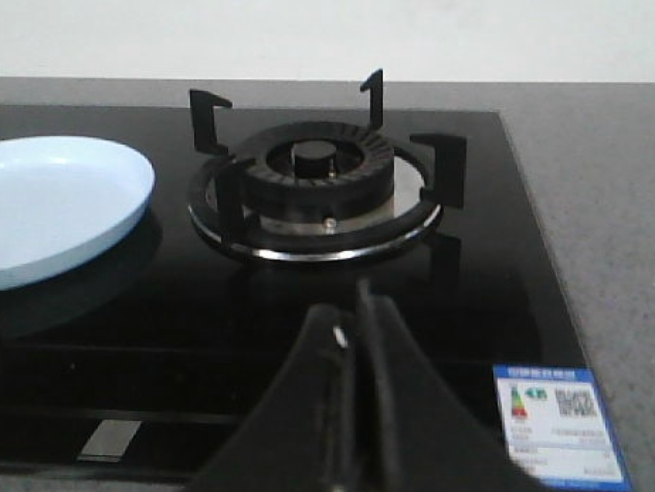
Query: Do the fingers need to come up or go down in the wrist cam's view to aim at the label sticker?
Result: Down
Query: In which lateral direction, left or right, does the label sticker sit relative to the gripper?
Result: Right
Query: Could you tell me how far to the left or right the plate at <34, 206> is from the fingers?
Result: Left 21.2 centimetres
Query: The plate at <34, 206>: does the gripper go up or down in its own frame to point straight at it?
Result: Down
